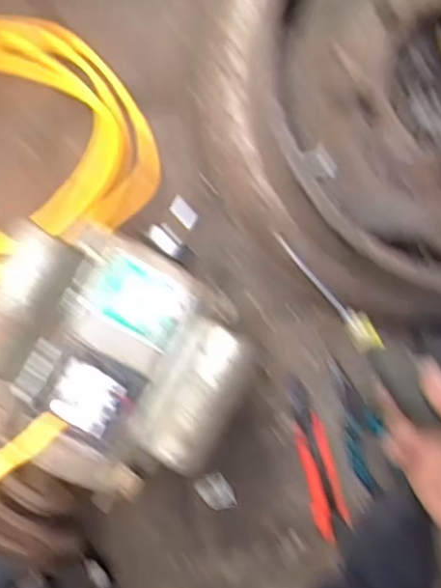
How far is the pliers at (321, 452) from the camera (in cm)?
62.6
